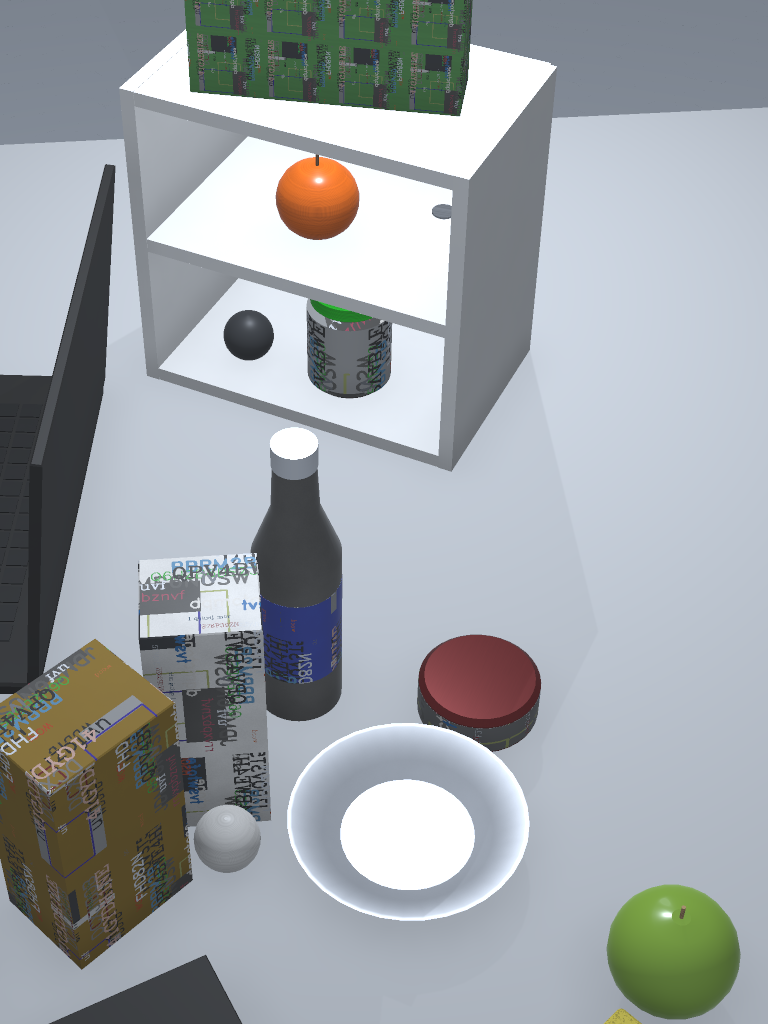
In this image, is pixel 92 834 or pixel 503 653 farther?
pixel 503 653

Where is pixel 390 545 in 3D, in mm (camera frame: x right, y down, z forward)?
(5, 26, 1336)

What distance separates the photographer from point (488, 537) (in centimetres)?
134.5

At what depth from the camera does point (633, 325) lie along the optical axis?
154.5 centimetres

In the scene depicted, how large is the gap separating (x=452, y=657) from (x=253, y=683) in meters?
0.202

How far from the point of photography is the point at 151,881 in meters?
1.070

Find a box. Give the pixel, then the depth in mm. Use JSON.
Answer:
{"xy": [91, 801], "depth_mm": 975}

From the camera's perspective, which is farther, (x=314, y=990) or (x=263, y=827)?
(x=263, y=827)

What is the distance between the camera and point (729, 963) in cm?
101.0

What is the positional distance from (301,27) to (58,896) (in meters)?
0.629

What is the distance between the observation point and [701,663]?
1.254 m

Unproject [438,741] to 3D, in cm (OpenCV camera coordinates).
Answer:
(3.7, 15.6, 117.3)

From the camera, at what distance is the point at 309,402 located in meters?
1.440

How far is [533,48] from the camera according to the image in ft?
12.576

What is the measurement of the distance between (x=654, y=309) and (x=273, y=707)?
0.577 meters

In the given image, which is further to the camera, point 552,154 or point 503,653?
point 552,154

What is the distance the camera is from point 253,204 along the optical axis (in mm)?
1418

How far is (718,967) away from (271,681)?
359 mm

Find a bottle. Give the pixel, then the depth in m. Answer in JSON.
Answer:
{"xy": [299, 585], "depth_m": 1.114}
